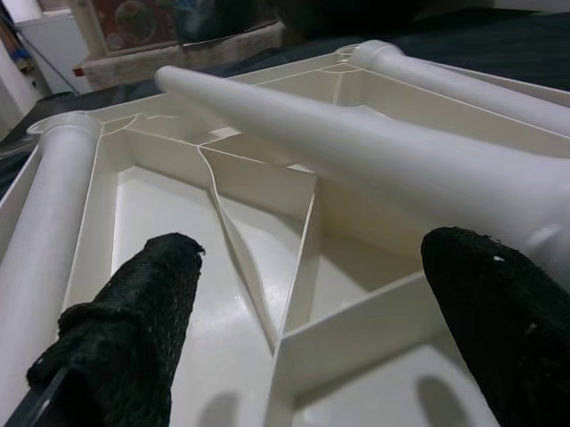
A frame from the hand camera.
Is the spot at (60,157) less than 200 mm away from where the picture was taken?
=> No
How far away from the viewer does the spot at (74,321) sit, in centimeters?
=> About 6.2 cm
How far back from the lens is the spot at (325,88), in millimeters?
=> About 366 mm
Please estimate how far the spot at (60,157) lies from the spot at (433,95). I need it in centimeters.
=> About 27.5 cm
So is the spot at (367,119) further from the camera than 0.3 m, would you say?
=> No
